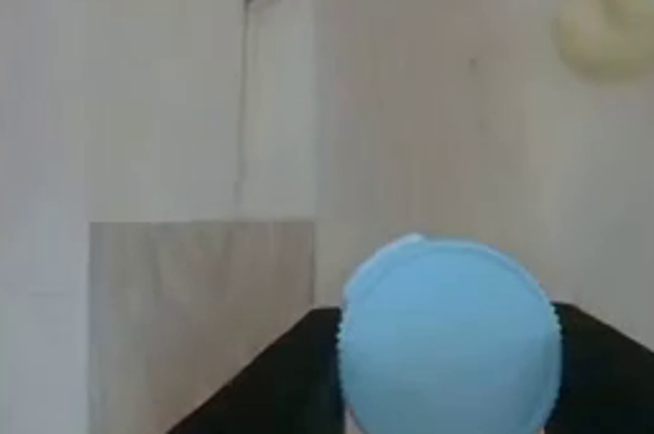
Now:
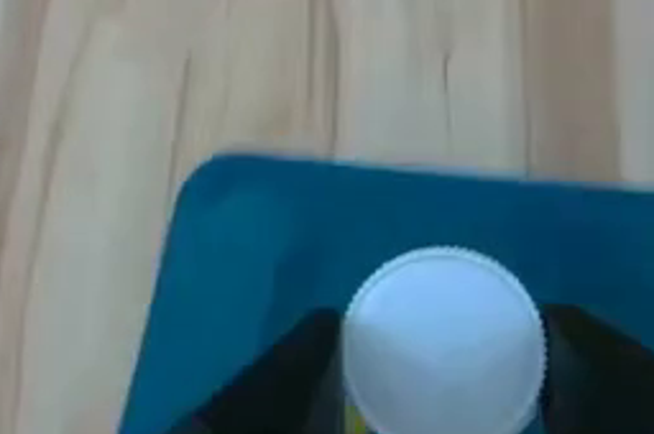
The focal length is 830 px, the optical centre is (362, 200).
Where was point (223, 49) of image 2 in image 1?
out of view
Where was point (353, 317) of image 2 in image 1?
on the gripper
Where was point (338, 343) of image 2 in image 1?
on the gripper
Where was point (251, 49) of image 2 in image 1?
out of view
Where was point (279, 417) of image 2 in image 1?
on the gripper
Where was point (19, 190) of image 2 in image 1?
out of view
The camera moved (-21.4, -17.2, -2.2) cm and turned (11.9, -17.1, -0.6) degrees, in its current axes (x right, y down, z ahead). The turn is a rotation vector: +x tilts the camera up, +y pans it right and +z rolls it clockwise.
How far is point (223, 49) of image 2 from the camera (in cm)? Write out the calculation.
Match in image 1: out of view, so can't triangulate
Depth ≈ 36.6 cm
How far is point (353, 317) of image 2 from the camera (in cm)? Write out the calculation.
Match in image 1: it moves with the camera, so can't triangulate
Depth ≈ 9.4 cm
